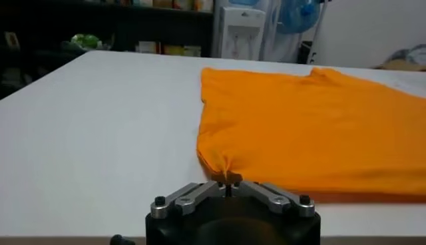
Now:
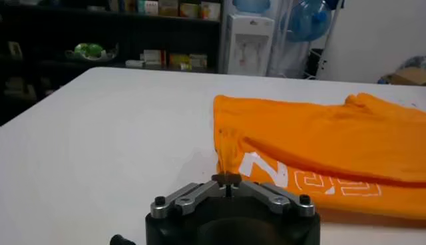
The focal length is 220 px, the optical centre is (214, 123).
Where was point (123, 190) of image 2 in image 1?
[120, 138]
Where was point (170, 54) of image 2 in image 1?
[165, 45]
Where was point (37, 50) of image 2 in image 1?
[34, 41]
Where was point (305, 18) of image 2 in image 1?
[295, 10]
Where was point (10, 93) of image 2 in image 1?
[7, 83]
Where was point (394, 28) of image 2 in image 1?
[381, 21]
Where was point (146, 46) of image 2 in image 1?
[141, 38]
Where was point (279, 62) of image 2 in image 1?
[270, 55]
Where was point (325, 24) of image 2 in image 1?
[314, 17]
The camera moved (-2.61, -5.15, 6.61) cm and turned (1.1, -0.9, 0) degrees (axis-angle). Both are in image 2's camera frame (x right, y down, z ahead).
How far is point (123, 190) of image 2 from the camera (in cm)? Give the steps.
In image 1: (120, 138)
Lens distortion: small
With the camera's turn undone = (120, 138) rotated by (-1.1, 0.9, 0) degrees = (124, 142)
Parallax in y = 142 - 190 = -48 px
Pixels from centre = 142 - 123 = 19 px
Depth = (focal length · move down - pixels from centre · move ahead) / parallax = (220 · (-5.15) - 19 · 6.61) / (-48) = (-1133 - 125.59) / (-48) = -1258.59 / (-48) = 26.2 cm
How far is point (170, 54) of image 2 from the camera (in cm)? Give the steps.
In image 1: (165, 45)
Lens distortion: small
With the camera's turn undone = (165, 45) rotated by (-1.1, 0.9, 0) degrees = (169, 50)
Parallax in y = 50 - 54 = -4 px, too small to triangulate
Estimated depth ≈ 184.1 cm
